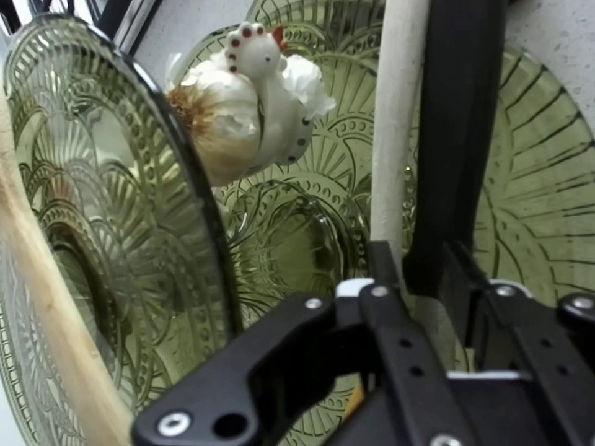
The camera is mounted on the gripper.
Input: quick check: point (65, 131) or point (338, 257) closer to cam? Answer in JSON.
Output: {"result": "point (65, 131)"}
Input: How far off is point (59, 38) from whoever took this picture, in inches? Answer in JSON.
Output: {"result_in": 7}
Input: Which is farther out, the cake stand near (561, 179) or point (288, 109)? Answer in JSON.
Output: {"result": "point (288, 109)"}
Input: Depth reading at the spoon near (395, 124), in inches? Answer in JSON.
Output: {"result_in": 7}
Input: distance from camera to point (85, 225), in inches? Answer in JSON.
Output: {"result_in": 7}
